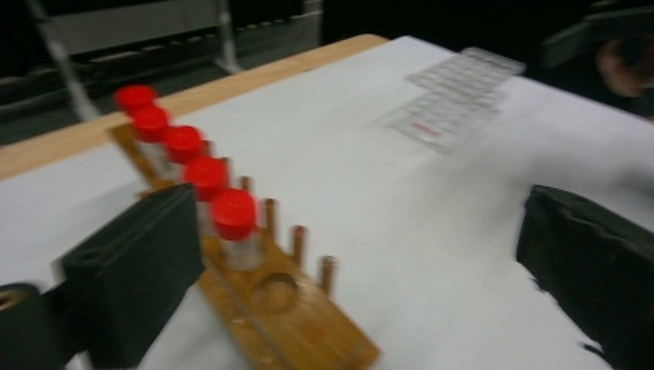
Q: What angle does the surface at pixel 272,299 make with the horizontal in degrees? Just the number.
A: 5
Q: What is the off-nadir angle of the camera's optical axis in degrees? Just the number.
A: 47
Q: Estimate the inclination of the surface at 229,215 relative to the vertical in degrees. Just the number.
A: 78
